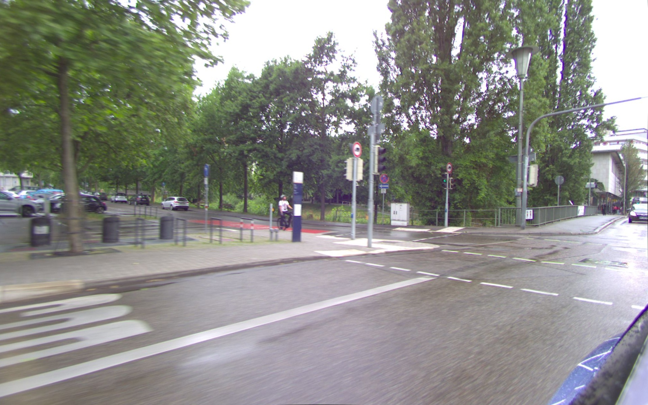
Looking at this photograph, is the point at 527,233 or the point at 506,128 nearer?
the point at 527,233

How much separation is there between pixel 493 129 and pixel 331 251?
14591 mm

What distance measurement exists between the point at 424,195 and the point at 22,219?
81.3ft

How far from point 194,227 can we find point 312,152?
10.3m

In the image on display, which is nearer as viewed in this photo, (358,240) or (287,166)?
(358,240)

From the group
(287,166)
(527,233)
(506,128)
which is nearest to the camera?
(527,233)

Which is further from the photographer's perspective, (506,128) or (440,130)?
(506,128)

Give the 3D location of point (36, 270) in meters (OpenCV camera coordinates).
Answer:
(-5.29, 1.30, 6.26)

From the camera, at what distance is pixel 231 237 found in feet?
48.2

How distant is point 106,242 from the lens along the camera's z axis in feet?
39.5

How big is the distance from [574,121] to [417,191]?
32.3 metres

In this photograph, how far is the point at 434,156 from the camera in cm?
1975

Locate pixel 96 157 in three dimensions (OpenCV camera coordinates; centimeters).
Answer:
(-1668, -299, 2508)

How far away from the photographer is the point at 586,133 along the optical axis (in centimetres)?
4451

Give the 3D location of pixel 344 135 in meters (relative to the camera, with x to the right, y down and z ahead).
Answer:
(1.85, -4.46, 24.72)

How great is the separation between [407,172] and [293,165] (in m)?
9.80

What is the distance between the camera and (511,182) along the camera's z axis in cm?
2066

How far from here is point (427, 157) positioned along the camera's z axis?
19.8m

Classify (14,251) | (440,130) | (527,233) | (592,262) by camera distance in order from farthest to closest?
(440,130), (527,233), (14,251), (592,262)

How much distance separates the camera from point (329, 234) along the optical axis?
54.1ft

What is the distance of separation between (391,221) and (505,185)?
7.06 m

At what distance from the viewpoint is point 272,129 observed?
29079 mm

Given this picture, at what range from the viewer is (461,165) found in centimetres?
1909
